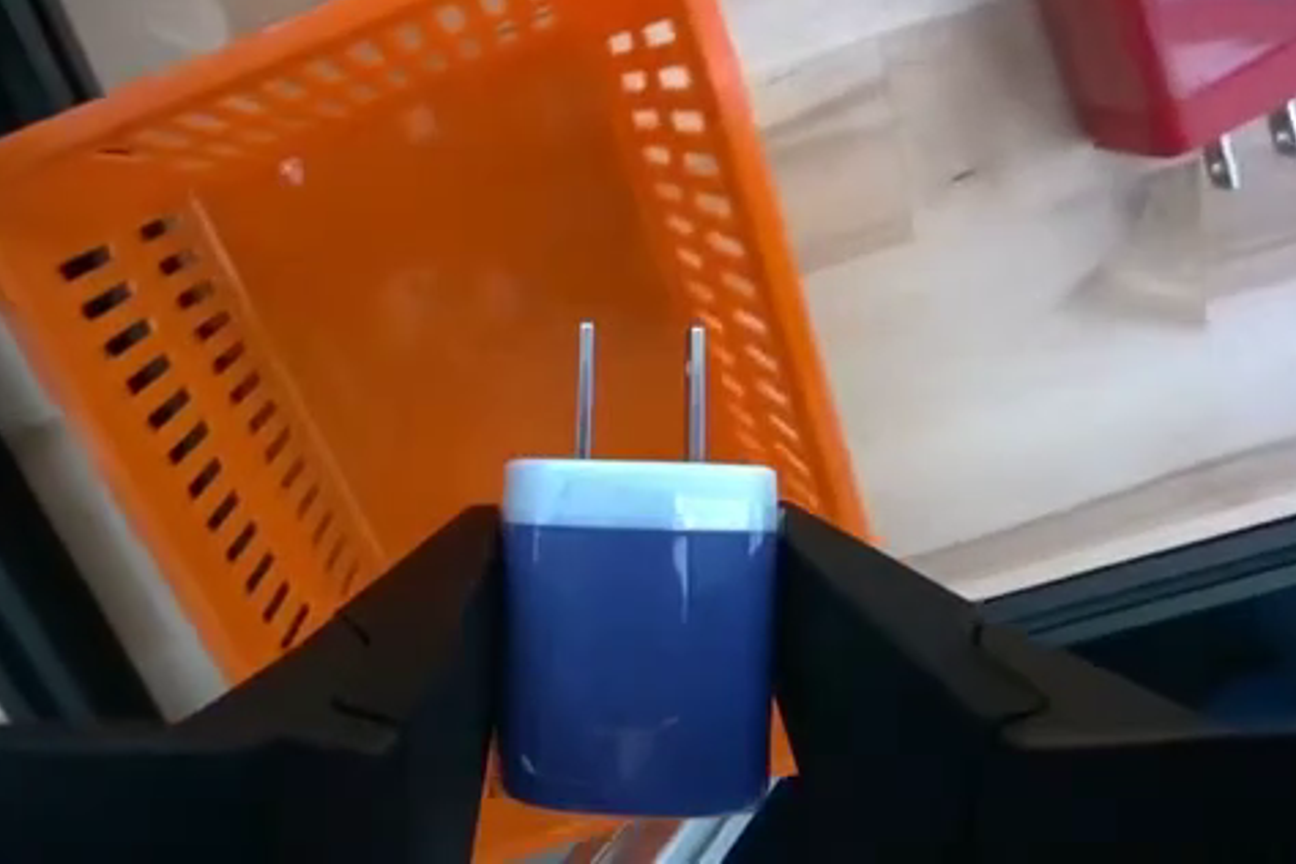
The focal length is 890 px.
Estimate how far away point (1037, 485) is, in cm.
21.1
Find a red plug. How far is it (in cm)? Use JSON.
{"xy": [1204, 4], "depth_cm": 14.9}
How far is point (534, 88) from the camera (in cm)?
17.0
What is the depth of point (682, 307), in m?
0.18
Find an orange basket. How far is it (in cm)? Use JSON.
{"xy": [277, 373], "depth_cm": 18.8}
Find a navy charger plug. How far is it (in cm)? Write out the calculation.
Pixel: (635, 624)
Edges: (507, 571), (775, 571)
Size in the image = 775 - 507 = 268 px
True size ≈ 2.6 cm
Depth = focal length × true size / size in the image = 890 × 2.6 / 268 = 8.6 cm
